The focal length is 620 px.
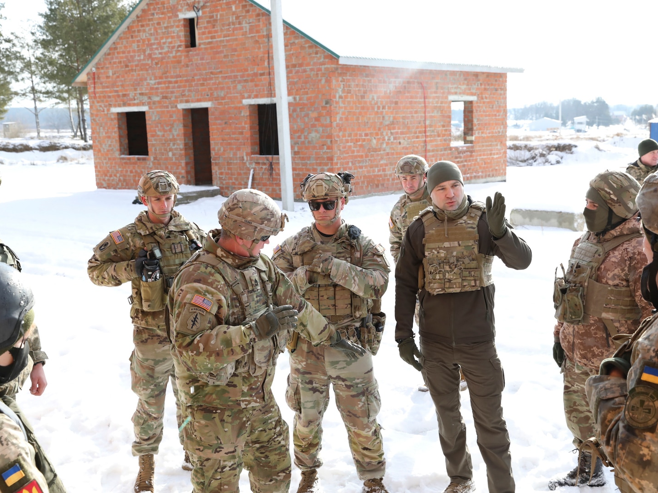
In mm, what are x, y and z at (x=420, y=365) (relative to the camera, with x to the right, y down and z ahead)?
(616, 804, 4166)

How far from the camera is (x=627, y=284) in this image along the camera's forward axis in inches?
154

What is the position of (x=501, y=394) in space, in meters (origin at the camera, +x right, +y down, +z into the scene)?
(1.12, 0.97, 4.02)

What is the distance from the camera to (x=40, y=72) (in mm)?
44813

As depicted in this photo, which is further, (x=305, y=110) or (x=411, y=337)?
(x=305, y=110)

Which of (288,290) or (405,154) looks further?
(405,154)

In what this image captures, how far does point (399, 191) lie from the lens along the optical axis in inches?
660

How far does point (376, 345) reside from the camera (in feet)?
14.6

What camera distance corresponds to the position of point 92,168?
31.0 metres

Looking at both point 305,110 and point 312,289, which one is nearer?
point 312,289

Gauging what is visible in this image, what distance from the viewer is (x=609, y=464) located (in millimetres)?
2400

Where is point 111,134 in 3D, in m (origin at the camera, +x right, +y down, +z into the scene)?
(-6.79, -3.50, 19.17)

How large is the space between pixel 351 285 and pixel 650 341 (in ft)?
7.35

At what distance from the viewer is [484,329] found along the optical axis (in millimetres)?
4017

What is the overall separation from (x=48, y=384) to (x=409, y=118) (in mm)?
12464

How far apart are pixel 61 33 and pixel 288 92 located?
1289 inches

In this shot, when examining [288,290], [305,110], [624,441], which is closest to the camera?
[624,441]

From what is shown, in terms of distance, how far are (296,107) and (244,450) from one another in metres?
12.7

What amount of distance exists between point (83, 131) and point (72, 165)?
1577cm

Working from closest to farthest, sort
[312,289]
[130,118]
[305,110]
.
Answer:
[312,289], [305,110], [130,118]

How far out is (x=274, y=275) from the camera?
3.63 metres

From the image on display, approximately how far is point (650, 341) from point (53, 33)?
47.0 metres

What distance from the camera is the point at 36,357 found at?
3828mm
